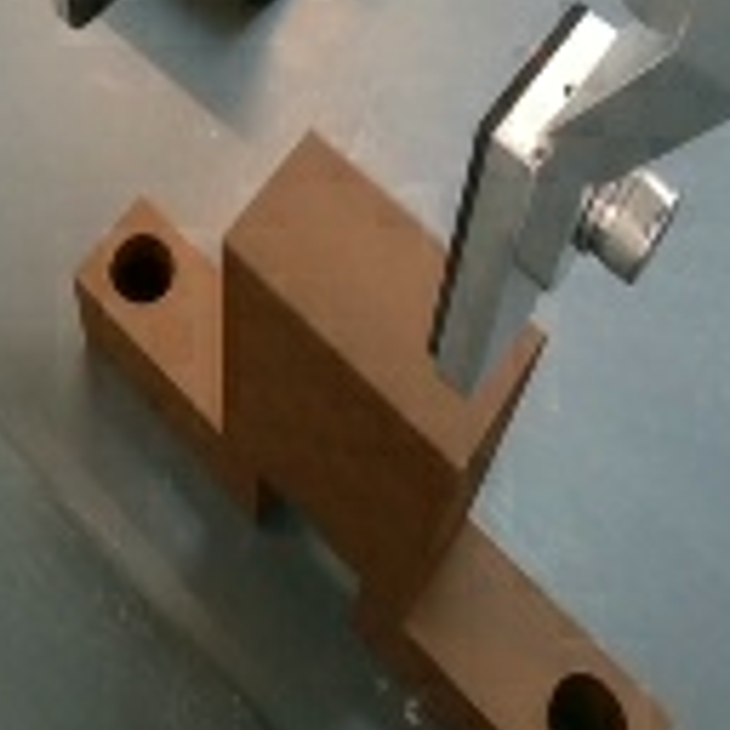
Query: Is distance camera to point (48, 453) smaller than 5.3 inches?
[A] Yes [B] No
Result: B
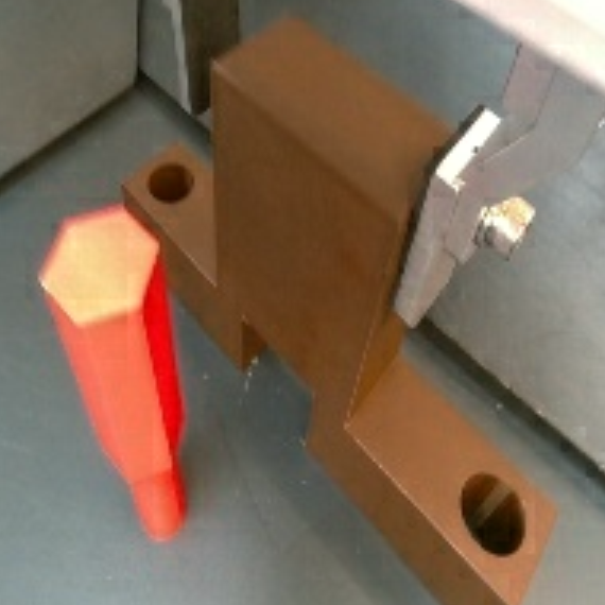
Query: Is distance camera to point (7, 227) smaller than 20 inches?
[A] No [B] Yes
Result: B
